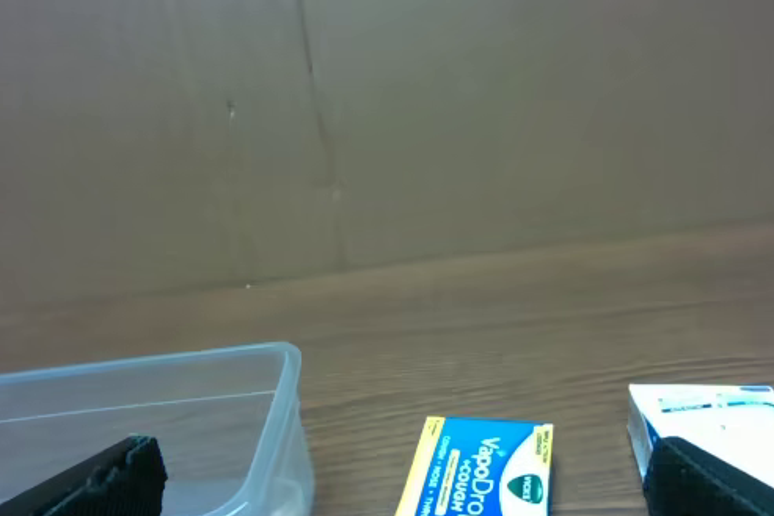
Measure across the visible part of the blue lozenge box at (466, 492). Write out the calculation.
Real span ≈ 7.7 cm
Endpoints: (404, 490), (548, 496)
Span in the image = √((548 - 404)² + (496 - 490)²) = 144 px
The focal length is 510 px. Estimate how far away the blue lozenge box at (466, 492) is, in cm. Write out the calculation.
Distance from the camera = focal length · real span / span in the image = 510 · 7.7 / 144 = 27.3 cm
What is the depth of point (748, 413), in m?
0.286
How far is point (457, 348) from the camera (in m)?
0.456
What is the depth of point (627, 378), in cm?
38.7
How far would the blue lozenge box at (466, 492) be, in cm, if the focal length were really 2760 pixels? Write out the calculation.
Distance from the camera = focal length · real span / span in the image = 2760 · 7.7 / 144 = 147.6 cm
